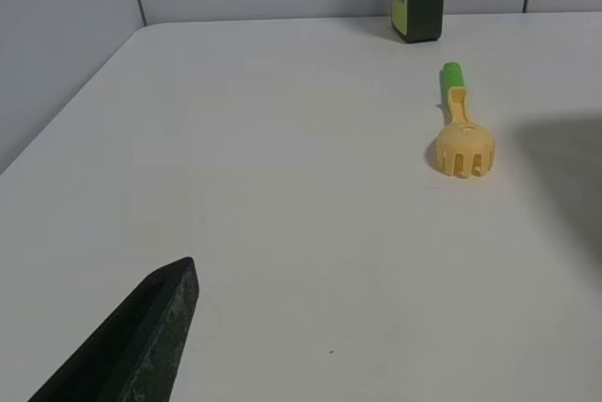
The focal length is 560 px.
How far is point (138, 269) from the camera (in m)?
0.31
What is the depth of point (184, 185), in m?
0.36
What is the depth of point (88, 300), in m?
0.29
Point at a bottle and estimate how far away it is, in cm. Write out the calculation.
Position in the image: (409, 23)
Endpoints: (391, 5), (443, 5)
Apparent size = 443 - 391 = 52 px
Physical size ≈ 4.9 cm
Depth = focal length · physical size / apparent size = 560 · 4.9 / 52 = 52.8 cm
